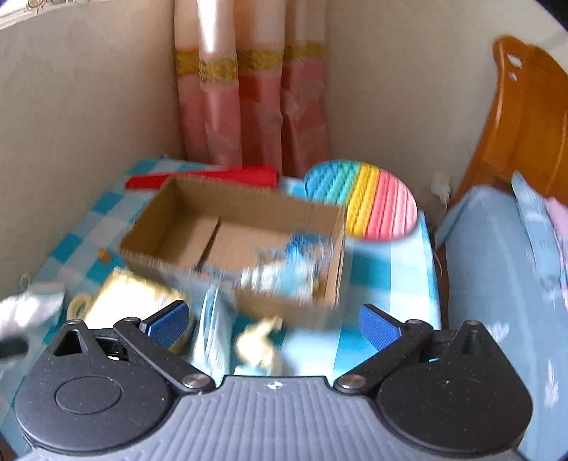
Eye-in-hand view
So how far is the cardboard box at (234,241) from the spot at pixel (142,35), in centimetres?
around 43.9cm
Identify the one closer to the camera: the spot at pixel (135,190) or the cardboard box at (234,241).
the cardboard box at (234,241)
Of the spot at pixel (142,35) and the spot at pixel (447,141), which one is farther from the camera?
the spot at pixel (447,141)
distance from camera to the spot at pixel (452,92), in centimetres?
around 69.4cm
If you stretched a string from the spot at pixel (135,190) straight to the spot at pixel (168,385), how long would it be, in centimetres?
around 43.0cm
